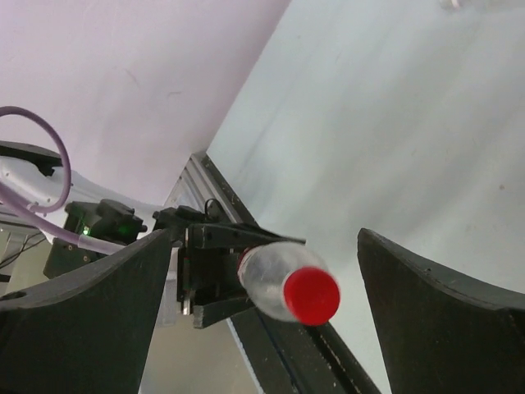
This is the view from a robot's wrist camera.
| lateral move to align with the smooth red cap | 2.8 cm right |
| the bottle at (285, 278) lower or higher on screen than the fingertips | lower |
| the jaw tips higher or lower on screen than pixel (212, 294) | higher |
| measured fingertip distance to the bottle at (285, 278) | 6.6 cm |
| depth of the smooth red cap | 18.4 cm |
